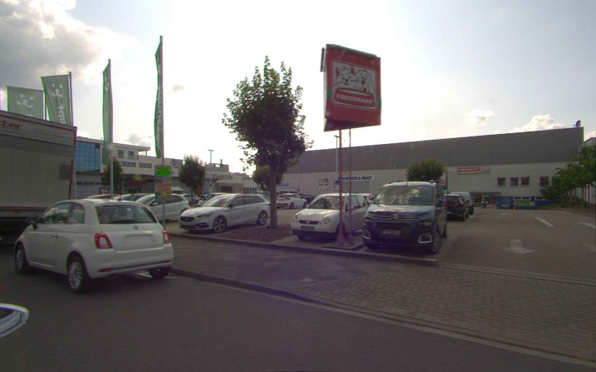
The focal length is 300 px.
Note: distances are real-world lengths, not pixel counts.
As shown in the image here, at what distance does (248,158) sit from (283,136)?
5.37 feet

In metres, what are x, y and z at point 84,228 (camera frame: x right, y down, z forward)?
(-3.55, 0.58, 5.05)

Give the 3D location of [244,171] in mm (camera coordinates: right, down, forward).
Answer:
(-2196, -792, 12327)

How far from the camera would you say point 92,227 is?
5033mm

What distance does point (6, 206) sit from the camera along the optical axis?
813 centimetres

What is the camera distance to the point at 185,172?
37225mm

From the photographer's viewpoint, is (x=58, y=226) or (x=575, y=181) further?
(x=575, y=181)

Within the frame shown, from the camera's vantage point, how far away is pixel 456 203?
16.4 m

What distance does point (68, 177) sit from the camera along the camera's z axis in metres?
9.38

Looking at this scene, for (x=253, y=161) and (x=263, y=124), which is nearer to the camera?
(x=263, y=124)

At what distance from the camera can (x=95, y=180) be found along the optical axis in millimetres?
52694

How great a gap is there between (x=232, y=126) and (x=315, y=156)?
2434 inches

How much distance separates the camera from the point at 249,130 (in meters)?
10.9

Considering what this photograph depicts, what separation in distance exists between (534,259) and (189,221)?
1052 cm

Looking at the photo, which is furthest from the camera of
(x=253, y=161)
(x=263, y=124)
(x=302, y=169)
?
(x=302, y=169)

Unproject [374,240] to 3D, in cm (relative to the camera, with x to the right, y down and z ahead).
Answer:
(190, 117, 760)

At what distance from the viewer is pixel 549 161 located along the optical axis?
49.5 metres

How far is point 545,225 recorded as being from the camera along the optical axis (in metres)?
14.5

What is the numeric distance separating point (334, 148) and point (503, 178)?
1292 inches

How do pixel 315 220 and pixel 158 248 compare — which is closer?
pixel 158 248

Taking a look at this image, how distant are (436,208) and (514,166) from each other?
183 ft

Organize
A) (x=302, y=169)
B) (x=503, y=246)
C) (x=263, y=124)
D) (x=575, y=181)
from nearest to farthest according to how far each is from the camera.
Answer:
(x=503, y=246)
(x=263, y=124)
(x=575, y=181)
(x=302, y=169)

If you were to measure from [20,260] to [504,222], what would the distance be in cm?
1928
